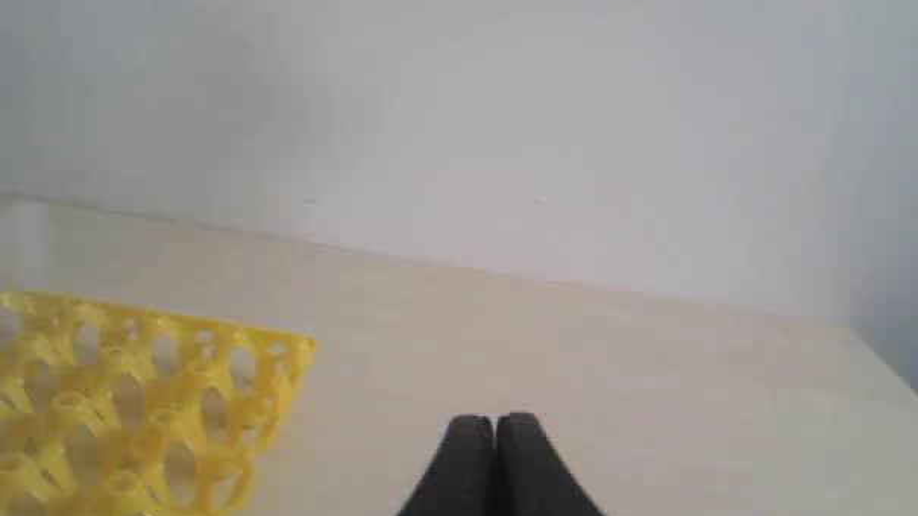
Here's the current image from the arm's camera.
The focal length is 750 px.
Question: Sideways, where's the yellow tray @ <114, 451> compared to the fingertips? Answer in m. No need to be exact.
Answer: left 0.18 m

Question: Compute the distance along the gripper's forward axis from the finger tips to the yellow tray @ <114, 451>. Answer in m. No need to be exact.
Answer: 0.21 m

